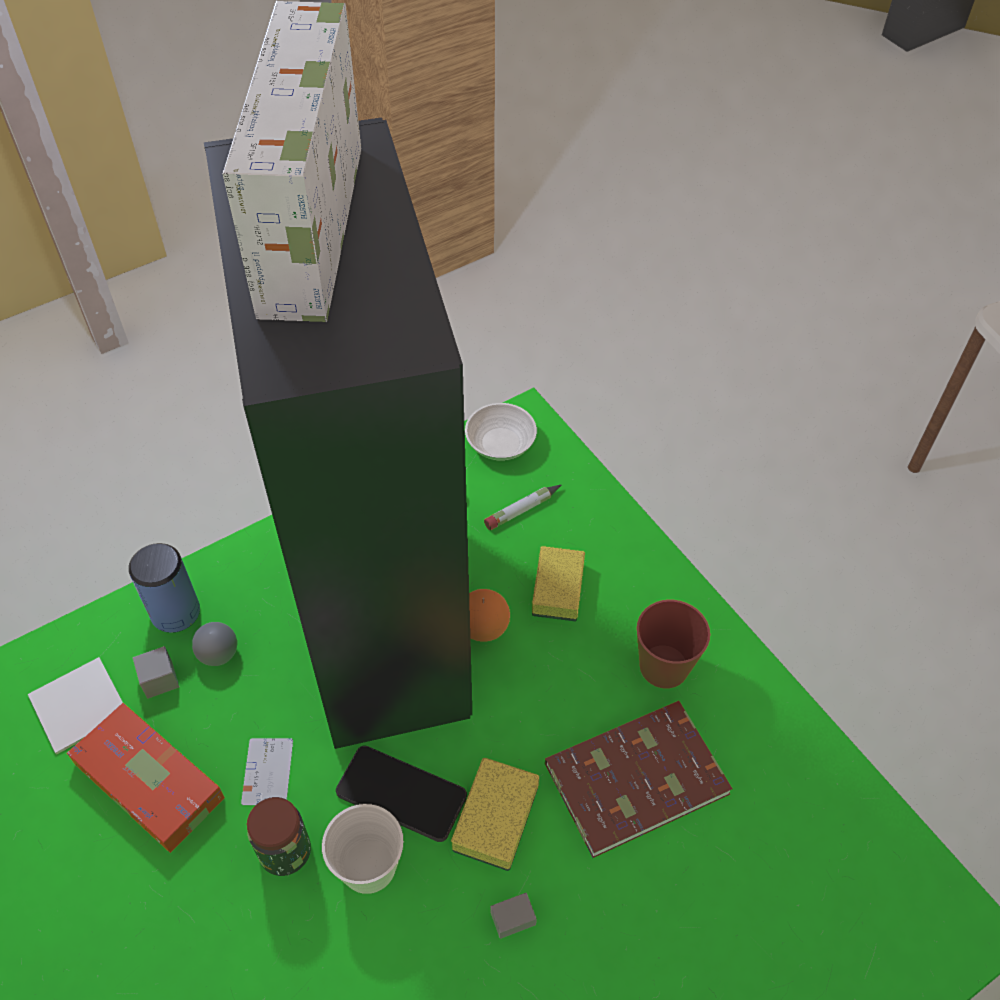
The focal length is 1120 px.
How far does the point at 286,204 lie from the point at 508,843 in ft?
2.571

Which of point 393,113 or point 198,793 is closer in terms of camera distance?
point 198,793

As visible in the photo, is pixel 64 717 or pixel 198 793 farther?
pixel 64 717

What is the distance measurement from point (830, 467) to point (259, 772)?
61.25 inches

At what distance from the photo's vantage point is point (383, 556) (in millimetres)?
1088

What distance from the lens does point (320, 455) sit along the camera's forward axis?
947mm

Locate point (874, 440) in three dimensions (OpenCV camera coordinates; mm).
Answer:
(842, -134, 2521)

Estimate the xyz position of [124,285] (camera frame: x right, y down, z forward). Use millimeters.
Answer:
(-939, -536, 2803)

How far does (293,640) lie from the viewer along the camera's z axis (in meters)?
1.486

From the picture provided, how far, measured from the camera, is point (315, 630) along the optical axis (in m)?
1.165

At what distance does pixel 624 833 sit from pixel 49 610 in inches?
55.43

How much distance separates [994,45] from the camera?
11.390 feet

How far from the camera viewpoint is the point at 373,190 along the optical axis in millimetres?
1037

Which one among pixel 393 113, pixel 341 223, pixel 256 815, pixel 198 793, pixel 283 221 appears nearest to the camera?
pixel 283 221

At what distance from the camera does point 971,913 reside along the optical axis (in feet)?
4.203

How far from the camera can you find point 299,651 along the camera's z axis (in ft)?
4.843

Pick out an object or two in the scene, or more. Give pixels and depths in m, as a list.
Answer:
- bowl (500, 431): 1.699 m
- cup (363, 847): 1.317 m

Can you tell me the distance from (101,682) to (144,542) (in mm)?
940
